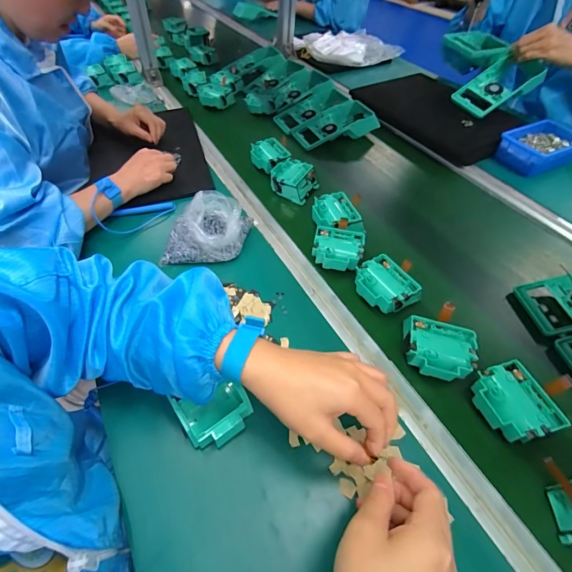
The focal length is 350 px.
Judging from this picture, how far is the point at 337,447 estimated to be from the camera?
310 mm

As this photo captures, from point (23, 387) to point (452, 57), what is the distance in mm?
1259

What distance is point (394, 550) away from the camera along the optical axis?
0.253m

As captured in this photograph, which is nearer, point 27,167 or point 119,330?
point 119,330

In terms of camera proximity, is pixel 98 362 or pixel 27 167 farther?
pixel 27 167

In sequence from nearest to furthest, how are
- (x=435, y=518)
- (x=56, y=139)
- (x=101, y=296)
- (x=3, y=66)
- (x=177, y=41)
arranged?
(x=435, y=518), (x=101, y=296), (x=3, y=66), (x=56, y=139), (x=177, y=41)

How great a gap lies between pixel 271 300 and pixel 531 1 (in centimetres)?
101.8

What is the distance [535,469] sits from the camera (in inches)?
15.81

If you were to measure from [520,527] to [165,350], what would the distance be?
37.3 cm

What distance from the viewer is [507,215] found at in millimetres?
686

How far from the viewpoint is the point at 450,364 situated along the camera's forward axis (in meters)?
0.426

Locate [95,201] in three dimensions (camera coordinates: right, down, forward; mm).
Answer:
(-316, -141, 528)

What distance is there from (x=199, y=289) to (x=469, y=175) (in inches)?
26.34

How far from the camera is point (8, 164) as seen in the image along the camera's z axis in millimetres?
413

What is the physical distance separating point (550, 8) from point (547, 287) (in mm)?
768

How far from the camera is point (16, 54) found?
0.439 metres

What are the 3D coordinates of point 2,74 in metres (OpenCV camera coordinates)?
(-0.378, -0.282, 0.401)

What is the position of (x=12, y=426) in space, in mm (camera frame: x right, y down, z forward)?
(-206, 104, 245)

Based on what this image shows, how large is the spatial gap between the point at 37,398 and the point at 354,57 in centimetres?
120.5

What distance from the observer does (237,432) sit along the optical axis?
1.273 ft

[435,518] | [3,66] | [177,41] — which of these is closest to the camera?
[435,518]

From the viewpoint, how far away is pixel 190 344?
305 millimetres

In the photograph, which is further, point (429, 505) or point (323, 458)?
point (323, 458)
